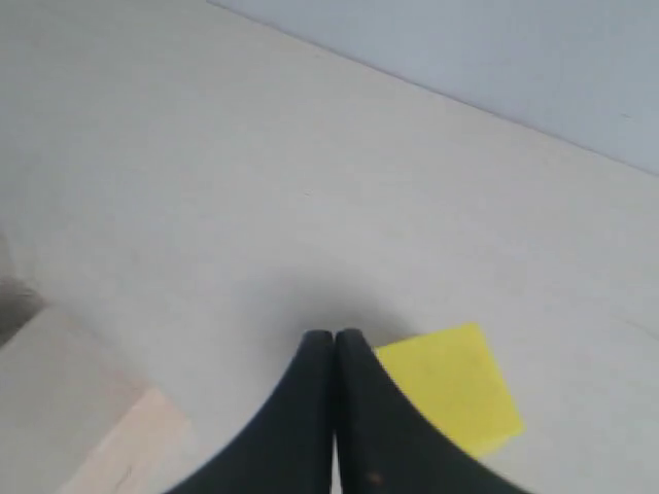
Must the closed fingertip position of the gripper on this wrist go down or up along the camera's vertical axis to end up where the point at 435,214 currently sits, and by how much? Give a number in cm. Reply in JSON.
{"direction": "up", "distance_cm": 4.3}

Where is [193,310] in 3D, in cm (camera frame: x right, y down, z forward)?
(-9.5, 5.9, 35.9)

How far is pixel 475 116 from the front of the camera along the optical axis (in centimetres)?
46.1

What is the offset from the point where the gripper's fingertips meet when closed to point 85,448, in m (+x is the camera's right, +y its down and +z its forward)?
(-0.124, 0.078, 0.139)

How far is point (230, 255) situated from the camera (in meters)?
0.382

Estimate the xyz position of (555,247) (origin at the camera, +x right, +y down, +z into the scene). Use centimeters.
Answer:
(17.0, 1.6, 38.2)

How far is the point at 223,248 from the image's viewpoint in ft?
1.266

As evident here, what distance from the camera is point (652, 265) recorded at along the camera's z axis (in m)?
0.373

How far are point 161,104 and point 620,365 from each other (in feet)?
1.394

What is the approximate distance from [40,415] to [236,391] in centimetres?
10.9

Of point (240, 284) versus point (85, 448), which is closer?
point (85, 448)

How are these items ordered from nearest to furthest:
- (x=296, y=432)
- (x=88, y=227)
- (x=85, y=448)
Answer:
1. (x=296, y=432)
2. (x=85, y=448)
3. (x=88, y=227)

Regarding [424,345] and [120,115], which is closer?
[424,345]

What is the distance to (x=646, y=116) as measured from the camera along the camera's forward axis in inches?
15.51

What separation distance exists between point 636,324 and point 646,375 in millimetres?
35

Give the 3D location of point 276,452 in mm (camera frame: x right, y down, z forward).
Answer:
(-7, 31, 70)

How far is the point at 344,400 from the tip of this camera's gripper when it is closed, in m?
0.031

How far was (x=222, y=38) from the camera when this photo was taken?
1.737 feet

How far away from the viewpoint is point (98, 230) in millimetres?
397

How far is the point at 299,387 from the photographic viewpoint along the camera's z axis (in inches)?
3.50

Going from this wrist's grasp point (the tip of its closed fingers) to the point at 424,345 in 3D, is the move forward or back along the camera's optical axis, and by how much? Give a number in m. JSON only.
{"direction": "forward", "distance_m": 0.156}

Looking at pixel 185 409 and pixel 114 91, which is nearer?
pixel 185 409

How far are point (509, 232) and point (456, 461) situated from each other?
0.347m

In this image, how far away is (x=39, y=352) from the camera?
28.9 cm

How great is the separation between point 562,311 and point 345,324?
150 millimetres

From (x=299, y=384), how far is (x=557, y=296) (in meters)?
0.318

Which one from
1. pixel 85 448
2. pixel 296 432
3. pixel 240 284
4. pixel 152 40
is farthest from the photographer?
pixel 152 40
